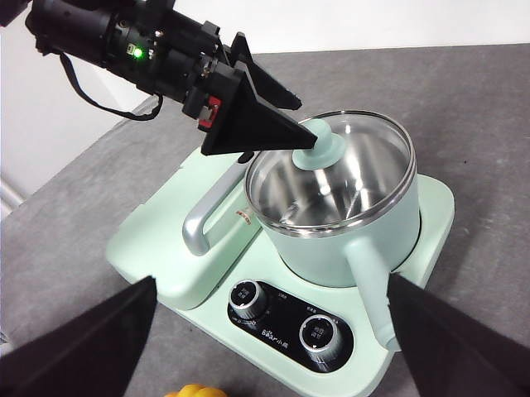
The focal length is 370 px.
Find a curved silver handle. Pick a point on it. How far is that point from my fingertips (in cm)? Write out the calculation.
Where the fingertips would meet: pixel (274, 286), depth ~ 12.3 cm
Curved silver handle: pixel (195, 240), depth ~ 38.8 cm
Forward = object depth - fingertip depth = 38.8 - 12.3 = 26.5 cm
Right of the fingertips ~ -8.0 cm
Down from the fingertips ~ 1.5 cm
Total distance = sqrt(forward**2 + right**2 + down**2) = sqrt(26.5**2 + (-8.0)**2 + 1.5**2) = 27.7 cm
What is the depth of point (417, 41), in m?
0.71
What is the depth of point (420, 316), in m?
0.10
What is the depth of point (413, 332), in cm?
10.2
